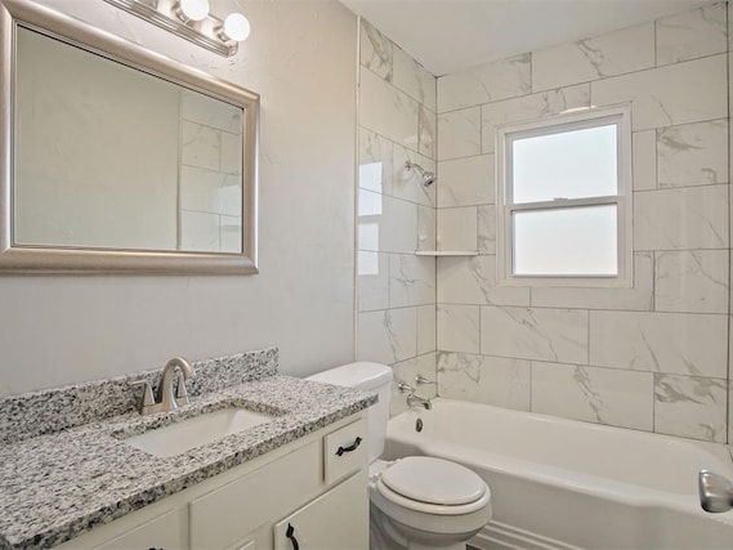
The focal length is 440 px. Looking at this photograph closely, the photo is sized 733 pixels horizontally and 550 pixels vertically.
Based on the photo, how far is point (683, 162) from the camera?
2.21 meters

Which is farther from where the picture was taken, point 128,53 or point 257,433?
point 128,53

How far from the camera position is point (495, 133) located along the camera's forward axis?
9.08 ft

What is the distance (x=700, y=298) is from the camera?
2.18 metres

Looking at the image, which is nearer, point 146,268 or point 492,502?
point 146,268

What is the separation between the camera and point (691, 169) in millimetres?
2195

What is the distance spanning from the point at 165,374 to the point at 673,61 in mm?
2750

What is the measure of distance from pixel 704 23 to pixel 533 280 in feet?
4.99

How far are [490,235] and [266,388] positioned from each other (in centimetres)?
181

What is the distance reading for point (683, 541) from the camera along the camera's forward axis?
1584mm

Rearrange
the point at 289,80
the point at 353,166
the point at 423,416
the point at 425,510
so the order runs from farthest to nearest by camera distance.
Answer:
the point at 423,416 → the point at 353,166 → the point at 289,80 → the point at 425,510

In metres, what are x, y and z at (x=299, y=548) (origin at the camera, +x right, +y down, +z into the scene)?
(-0.17, 0.70, 1.13)

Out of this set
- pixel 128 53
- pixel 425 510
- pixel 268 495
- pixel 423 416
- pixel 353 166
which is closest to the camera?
pixel 268 495

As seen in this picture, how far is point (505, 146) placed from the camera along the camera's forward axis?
2.77m

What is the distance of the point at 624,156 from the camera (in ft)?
7.82

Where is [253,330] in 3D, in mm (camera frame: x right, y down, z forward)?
(-435, 213, 1693)

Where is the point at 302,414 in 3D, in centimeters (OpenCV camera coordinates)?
(-18, 39, 124)

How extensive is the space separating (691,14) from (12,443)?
126 inches

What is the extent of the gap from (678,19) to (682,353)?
1.71 metres

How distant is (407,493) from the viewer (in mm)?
1624

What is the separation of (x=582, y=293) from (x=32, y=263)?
8.19 feet

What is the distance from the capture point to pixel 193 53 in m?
1.48

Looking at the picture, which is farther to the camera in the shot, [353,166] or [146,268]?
[353,166]
